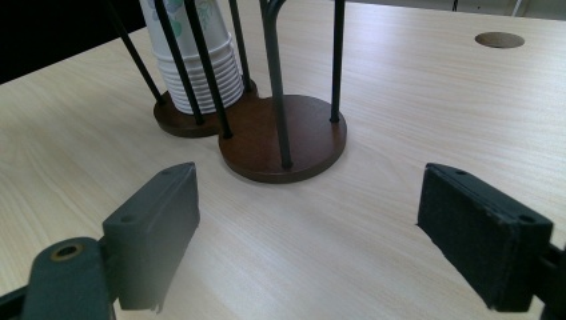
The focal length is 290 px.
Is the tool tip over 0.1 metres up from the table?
no
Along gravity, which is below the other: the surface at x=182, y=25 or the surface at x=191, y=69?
the surface at x=191, y=69
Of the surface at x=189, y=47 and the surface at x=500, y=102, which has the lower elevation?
the surface at x=500, y=102
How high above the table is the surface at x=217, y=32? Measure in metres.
about 0.078 metres
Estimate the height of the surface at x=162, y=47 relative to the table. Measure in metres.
about 0.076 metres
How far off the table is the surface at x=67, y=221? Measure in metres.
about 0.000 metres
